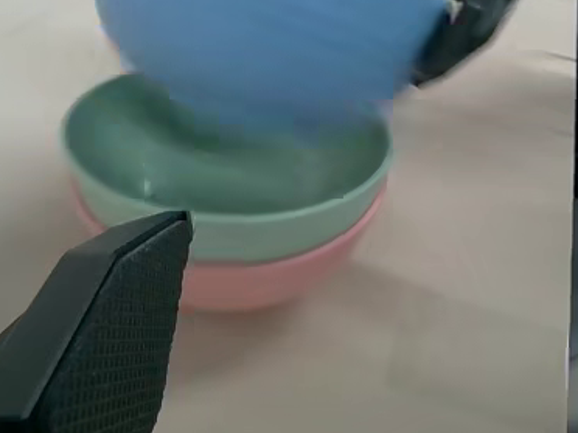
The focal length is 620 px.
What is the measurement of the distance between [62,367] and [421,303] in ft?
0.721

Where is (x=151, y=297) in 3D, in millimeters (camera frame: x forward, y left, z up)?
(86, 18, -11)

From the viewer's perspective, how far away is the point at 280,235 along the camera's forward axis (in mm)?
211

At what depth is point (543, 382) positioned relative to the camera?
0.239 meters

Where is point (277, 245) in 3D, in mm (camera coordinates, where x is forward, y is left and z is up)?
(215, 4, -10)

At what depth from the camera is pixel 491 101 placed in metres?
0.394

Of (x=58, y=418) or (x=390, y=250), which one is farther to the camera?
(x=390, y=250)

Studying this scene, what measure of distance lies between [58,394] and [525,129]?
0.358m

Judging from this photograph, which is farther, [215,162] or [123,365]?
[215,162]

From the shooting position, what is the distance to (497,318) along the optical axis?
0.263m

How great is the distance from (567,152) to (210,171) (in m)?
0.210

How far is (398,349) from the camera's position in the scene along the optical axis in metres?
0.248

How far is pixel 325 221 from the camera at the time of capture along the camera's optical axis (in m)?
0.215

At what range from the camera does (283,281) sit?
0.236 metres

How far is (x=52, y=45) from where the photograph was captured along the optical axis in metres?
0.414

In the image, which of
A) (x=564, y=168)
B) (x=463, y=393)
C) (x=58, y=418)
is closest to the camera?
(x=58, y=418)

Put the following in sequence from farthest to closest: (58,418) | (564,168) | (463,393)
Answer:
1. (564,168)
2. (463,393)
3. (58,418)

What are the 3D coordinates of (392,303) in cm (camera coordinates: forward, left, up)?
(26.6, -4.5, -3.8)

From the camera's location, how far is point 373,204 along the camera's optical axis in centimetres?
23.8

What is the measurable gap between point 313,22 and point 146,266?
0.132m

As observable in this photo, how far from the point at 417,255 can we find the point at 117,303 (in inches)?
8.95

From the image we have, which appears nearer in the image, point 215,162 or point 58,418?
point 58,418

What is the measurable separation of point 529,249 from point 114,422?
10.28 inches
